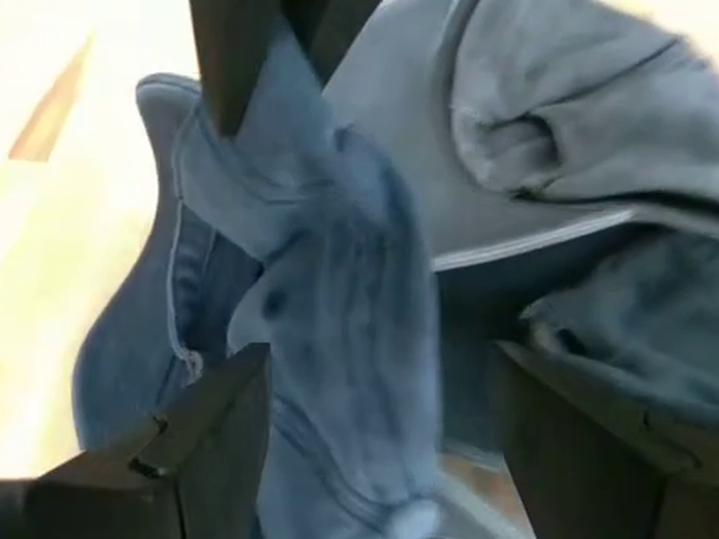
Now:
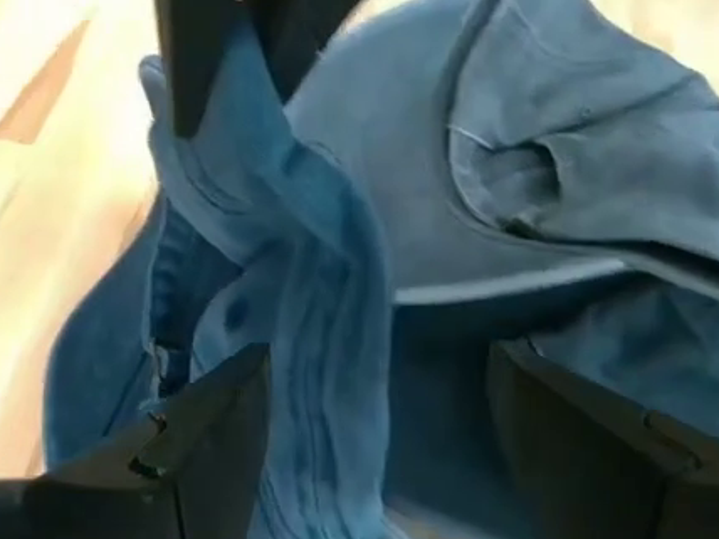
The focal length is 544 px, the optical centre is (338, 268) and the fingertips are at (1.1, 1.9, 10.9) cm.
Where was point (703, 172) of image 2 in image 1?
[696, 124]
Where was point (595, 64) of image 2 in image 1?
[582, 36]
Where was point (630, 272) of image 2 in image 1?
[637, 223]
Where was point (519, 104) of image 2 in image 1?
[515, 80]
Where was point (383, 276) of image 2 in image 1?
[422, 242]
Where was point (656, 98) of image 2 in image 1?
[644, 62]
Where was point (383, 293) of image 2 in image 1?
[424, 257]
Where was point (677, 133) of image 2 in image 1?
[669, 92]
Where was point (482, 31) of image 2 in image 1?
[473, 13]
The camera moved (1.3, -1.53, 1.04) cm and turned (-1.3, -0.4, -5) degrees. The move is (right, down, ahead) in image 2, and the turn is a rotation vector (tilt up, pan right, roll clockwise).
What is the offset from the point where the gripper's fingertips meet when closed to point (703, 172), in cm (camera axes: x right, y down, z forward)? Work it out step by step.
In image 1: (696, 124)
Lens distortion: small
With the camera's turn undone = (696, 124) rotated by (1.3, 0.4, 5) degrees = (715, 142)
Parallax in y = 142 − 172 = -30 px
Pixels from centre = 142 − 268 = -126 px
Depth = (focal length × move down − pixels from centre × move ahead) ÷ parallax = (544 × (-1.53) − (-126) × 1.04) ÷ (-30) = (-832.32 − (-131.04)) ÷ (-30) = -701.28 ÷ (-30) = 23.4 cm
Right of the camera ≈ 15.9 cm
Down from the camera ≈ -4.2 cm
From the fingertips = (right, down, depth) − fingertips = (15.9, -4.2, 23.4) − (1.1, 1.9, 10.9) = (14.8, -6.1, 12.5) cm
Would closing now pinch that exact spot? no
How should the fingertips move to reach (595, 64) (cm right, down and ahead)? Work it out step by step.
In image 1: (582, 36)
Lens distortion: small
With the camera's turn undone = (582, 36) rotated by (1.3, 0.4, 5) degrees = (609, 43)
Parallax in y = 43 − 64 = -21 px
Pixels from centre = 43 − 268 = -225 px
Depth = (focal length × move down − pixels from centre × move ahead) ÷ parallax = (544 × (-1.53) − (-225) × 1.04) ÷ (-21) = (-832.32 − (-234)) ÷ (-21) = -598.32 ÷ (-21) = 28.5 cm
Right of the camera ≈ 13.6 cm
Down from the camera ≈ -10.8 cm
From the fingertips = (right, down, depth) − fingertips = (13.6, -10.8, 28.5) − (1.1, 1.9, 10.9) = (12.5, -12.7, 17.6) cm
Would closing now pinch that exact spot? no
